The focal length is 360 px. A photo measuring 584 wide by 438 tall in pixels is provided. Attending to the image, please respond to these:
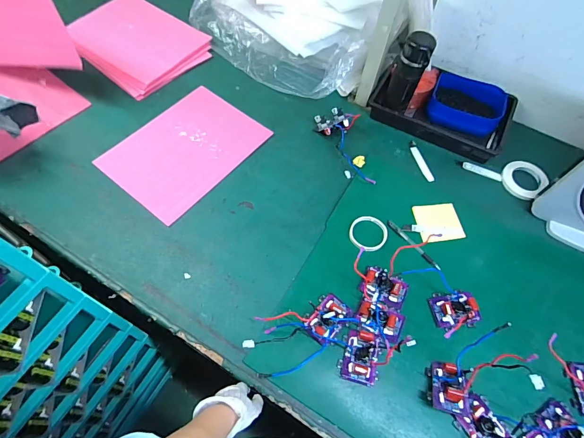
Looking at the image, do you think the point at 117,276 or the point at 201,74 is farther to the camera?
the point at 201,74

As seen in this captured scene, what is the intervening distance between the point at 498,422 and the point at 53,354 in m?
0.86

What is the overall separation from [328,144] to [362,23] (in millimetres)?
342

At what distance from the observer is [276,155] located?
976mm

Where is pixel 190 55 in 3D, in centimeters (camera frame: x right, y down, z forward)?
(-32.4, -52.3, 115.1)

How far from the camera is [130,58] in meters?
1.10

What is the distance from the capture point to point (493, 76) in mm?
1065

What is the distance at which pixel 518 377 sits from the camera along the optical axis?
0.73m

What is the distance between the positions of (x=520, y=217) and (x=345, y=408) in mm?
652

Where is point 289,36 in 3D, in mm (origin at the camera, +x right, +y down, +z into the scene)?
(-8, -536, 1056)

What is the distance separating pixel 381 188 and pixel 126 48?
88.9cm

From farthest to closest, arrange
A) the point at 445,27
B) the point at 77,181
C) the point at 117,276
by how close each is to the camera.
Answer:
the point at 445,27 → the point at 77,181 → the point at 117,276

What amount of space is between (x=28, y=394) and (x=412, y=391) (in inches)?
28.72

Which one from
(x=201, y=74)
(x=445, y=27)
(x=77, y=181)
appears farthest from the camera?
(x=201, y=74)

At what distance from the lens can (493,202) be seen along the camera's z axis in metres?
0.94

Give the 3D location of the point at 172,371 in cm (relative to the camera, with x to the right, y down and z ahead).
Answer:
(-44.2, 56.7, 133.5)

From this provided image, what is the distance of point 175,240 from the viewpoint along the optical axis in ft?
2.77

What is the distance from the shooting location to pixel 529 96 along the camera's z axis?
105.2cm

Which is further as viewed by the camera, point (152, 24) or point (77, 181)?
point (152, 24)

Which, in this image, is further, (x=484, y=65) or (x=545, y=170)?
(x=484, y=65)

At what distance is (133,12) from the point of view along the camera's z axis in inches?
47.90

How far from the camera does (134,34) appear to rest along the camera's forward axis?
3.788 feet

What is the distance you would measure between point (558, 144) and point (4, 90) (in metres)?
1.62
